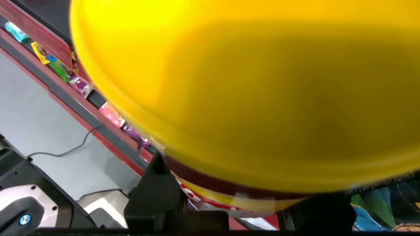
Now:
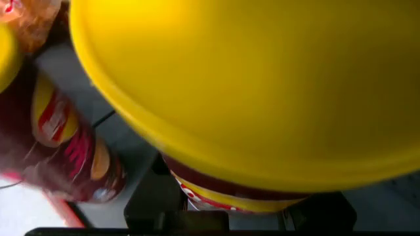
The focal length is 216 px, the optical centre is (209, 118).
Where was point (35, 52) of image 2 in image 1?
out of view
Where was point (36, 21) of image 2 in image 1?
out of view
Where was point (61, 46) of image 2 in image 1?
out of view
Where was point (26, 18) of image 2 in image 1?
out of view
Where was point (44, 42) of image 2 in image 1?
out of view
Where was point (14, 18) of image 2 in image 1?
out of view
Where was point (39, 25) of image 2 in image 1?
out of view
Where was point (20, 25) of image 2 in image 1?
out of view
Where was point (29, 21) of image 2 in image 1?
out of view
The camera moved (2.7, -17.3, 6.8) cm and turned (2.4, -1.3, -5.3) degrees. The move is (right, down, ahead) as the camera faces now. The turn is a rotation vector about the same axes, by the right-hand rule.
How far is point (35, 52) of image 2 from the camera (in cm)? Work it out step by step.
In image 1: out of view, so can't triangulate
Depth by eye ~ 37.1 cm
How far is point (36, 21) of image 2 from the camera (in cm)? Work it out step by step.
In image 1: out of view, so can't triangulate
Depth by eye ~ 33.9 cm
